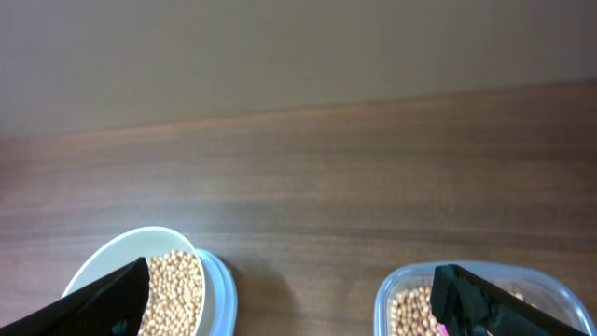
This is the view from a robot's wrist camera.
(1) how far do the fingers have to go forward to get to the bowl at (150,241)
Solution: 0.211 m
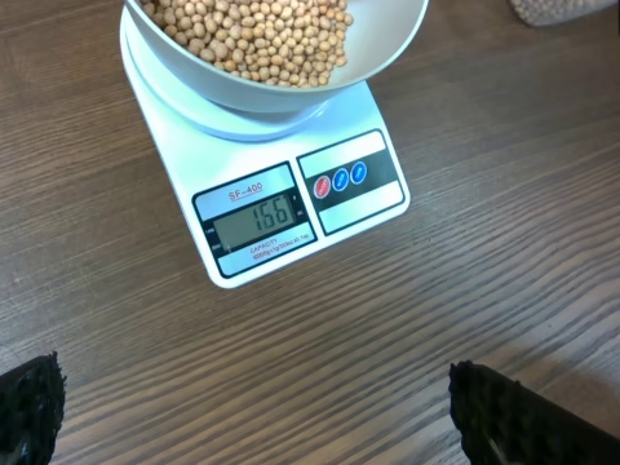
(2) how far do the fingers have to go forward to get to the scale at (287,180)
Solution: 0.187 m
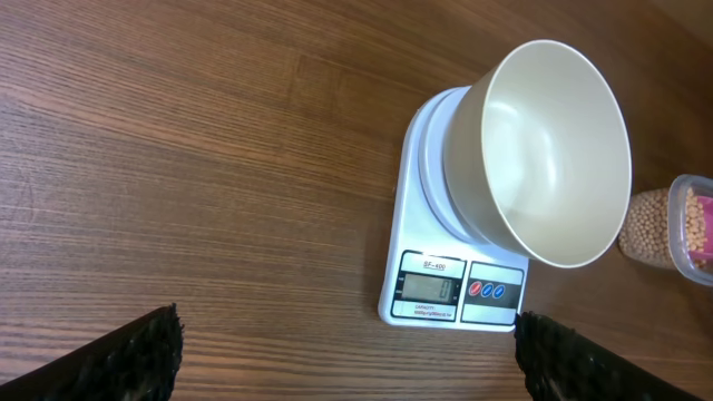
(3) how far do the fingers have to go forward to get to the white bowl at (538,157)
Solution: 0.248 m
